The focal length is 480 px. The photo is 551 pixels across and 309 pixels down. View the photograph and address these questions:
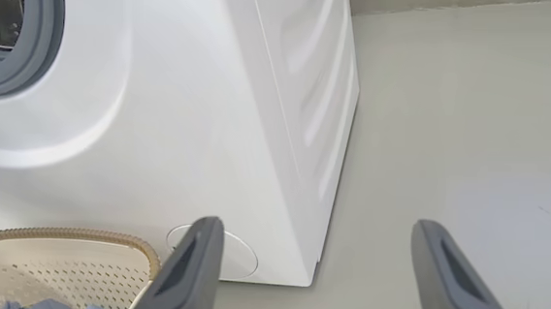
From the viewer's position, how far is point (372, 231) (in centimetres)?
58.7

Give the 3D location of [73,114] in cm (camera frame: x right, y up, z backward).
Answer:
(-18.7, 3.7, -45.4)

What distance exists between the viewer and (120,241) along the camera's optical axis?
507 mm

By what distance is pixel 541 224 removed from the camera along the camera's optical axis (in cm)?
53.2

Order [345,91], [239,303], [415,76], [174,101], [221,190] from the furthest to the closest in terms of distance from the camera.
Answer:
[415,76] > [345,91] > [239,303] > [221,190] > [174,101]

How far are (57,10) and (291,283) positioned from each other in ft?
1.15

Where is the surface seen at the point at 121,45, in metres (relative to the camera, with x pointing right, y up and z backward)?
(-0.117, 0.083, -0.371)

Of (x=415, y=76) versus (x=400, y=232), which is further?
(x=415, y=76)

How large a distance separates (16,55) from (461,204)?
0.50m

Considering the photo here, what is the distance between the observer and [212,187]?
1.468 feet

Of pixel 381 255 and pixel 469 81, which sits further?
pixel 469 81

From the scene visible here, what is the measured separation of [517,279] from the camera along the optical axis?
19.24 inches

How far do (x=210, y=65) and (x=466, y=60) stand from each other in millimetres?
602

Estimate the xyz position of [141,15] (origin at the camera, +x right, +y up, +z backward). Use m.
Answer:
(-0.093, 0.097, -0.338)

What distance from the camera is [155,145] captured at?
0.43 metres

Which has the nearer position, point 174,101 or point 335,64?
point 174,101

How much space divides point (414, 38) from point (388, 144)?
0.31 m

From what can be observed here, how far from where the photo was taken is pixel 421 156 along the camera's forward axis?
665 millimetres

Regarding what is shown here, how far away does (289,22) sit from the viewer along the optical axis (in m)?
0.43

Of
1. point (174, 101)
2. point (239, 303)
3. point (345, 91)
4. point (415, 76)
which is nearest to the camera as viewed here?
point (174, 101)

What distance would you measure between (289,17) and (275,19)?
3.8 cm

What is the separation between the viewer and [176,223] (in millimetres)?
503

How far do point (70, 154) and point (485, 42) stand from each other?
709 mm
